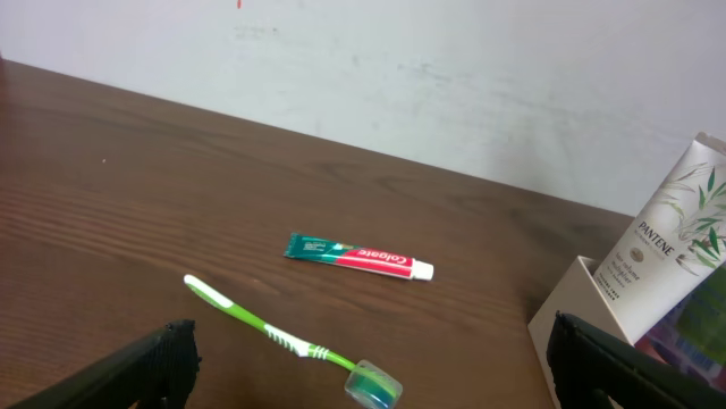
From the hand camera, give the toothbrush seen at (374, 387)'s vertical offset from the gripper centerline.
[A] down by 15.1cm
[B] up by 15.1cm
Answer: [A] down by 15.1cm
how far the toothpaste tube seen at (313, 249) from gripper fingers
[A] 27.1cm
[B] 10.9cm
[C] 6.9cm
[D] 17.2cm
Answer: [A] 27.1cm
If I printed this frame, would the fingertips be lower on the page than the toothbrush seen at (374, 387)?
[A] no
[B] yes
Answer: [A] no
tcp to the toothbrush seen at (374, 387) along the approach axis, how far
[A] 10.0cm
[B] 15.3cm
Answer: [A] 10.0cm
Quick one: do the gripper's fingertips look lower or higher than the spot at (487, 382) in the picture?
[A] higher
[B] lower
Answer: [A] higher
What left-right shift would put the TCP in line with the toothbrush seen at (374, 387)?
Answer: right by 0.7cm
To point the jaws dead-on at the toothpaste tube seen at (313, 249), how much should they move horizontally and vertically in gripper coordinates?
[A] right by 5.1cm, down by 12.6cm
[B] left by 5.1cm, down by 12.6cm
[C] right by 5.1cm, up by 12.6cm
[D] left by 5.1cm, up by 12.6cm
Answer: [B] left by 5.1cm, down by 12.6cm
